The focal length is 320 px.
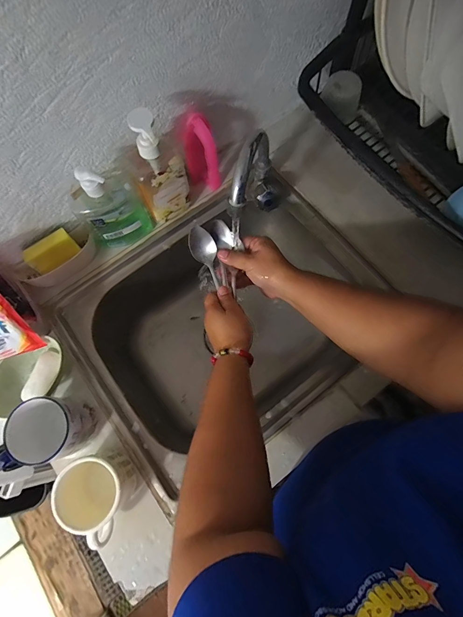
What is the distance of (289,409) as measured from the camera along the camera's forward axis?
0.495 metres

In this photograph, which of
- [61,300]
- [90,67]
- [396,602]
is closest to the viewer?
[396,602]

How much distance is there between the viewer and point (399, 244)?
21.28 inches

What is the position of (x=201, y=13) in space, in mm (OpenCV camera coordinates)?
(-38, -376, 407)

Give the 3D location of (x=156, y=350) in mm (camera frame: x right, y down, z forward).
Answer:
(-164, 93, 700)

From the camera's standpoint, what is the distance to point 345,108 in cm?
52.4

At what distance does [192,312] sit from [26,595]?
1.563 m

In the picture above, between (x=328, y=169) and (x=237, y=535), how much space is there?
585 millimetres

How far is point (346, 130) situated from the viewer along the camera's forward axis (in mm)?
489

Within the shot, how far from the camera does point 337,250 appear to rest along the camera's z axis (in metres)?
0.578

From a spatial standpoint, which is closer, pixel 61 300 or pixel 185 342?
pixel 61 300

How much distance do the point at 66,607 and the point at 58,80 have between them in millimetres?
1600

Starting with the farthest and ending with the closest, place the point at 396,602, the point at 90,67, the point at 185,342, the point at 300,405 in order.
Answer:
the point at 185,342
the point at 300,405
the point at 90,67
the point at 396,602

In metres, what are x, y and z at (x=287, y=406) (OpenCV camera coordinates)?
(0.088, 0.153, 0.499)

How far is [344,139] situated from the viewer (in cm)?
50.1

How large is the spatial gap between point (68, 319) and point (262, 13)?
1.837 ft

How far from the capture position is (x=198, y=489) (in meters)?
0.312

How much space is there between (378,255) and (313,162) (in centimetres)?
22.1

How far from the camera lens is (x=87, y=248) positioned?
0.556 metres

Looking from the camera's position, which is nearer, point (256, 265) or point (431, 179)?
point (256, 265)

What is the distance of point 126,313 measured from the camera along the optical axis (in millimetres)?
738

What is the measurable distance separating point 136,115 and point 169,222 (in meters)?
0.198

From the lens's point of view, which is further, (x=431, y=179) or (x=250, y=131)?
(x=250, y=131)
